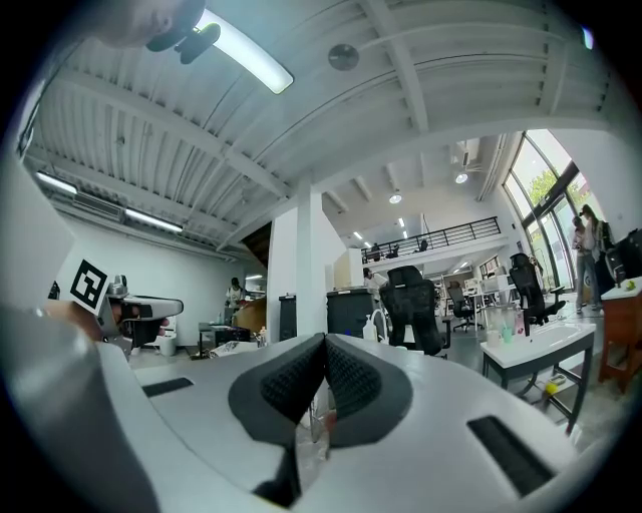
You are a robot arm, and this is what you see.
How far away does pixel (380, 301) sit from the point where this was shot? 1716 millimeters from the camera.
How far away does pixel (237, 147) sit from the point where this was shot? 1430 millimeters from the camera.
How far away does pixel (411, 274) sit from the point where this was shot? 1218 millimeters from the camera.
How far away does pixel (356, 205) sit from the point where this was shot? 7990 millimeters from the camera.
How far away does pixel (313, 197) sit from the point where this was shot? 1830 millimeters from the camera.
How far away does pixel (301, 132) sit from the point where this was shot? 1376 millimeters from the camera.
